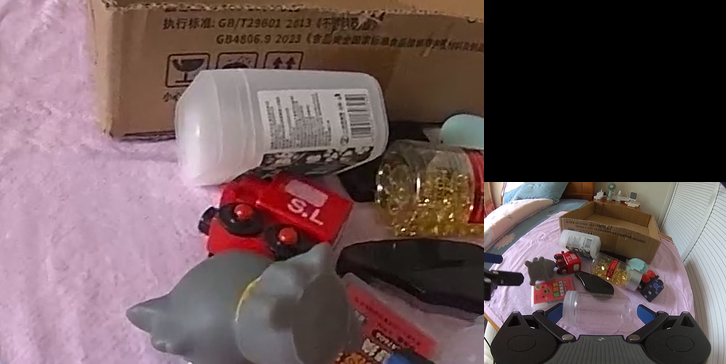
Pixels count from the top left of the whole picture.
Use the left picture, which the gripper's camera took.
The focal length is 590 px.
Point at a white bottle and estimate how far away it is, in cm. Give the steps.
Position in the image: (278, 123)
Opposite edges: (275, 69), (285, 171)
Size in pixels = √((285 − 275)² + (171 − 69)²) = 102 px
True size ≈ 4.3 cm
Distance from the camera = focal length × true size ÷ size in pixels = 590 × 4.3 ÷ 102 = 24.9 cm
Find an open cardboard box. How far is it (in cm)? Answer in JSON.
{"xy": [301, 37], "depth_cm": 26.9}
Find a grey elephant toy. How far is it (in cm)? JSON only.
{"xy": [255, 323], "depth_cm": 16.9}
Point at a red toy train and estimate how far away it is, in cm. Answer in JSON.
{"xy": [278, 216], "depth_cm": 23.6}
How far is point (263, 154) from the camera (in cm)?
23.5
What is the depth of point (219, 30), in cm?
25.7
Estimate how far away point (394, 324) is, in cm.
22.5
